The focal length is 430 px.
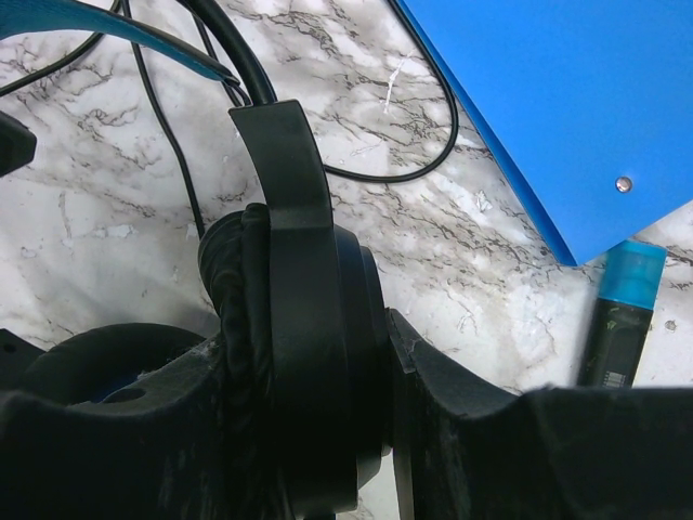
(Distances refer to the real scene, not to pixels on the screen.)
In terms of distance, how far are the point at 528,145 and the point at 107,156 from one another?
9.04 inches

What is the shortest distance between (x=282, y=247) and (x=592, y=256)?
0.556ft

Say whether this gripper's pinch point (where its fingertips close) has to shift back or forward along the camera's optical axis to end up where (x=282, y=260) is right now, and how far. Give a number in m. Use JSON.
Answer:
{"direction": "back", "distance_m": 0.041}

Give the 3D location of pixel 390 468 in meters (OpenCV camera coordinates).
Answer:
(0.022, 0.112, 0.231)

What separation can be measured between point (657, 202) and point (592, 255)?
42 millimetres

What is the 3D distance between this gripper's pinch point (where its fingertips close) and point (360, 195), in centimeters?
10.2

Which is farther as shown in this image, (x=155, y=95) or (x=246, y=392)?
(x=155, y=95)

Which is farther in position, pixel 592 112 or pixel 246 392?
pixel 592 112

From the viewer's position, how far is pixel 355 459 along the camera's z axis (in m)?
0.097

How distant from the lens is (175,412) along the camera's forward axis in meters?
0.064

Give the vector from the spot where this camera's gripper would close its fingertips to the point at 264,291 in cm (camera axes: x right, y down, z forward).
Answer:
(-1.6, -1.2, -4.2)

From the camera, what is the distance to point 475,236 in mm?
231

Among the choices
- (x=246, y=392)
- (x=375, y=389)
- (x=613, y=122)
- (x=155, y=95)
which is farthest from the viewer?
(x=155, y=95)

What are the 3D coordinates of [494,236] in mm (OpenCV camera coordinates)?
(79, -14, 231)

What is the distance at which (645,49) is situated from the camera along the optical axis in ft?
0.702

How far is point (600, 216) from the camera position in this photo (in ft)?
0.687

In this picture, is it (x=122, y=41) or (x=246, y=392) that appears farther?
(x=122, y=41)

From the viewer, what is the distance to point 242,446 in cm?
8.5

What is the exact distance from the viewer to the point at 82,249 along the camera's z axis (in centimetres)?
23.8

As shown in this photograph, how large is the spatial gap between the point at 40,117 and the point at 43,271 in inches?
3.46

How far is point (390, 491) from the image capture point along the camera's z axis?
0.231 metres

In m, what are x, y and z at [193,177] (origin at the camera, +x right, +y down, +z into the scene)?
(-0.087, -0.048, 0.236)

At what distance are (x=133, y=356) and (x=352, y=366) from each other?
0.119m

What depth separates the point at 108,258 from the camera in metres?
0.237

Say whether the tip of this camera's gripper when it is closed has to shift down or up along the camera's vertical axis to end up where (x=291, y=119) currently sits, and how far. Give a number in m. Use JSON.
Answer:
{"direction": "up", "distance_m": 0.058}

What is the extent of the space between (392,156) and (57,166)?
19.0 cm

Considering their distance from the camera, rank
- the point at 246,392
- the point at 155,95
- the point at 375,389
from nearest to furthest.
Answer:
the point at 246,392 → the point at 375,389 → the point at 155,95
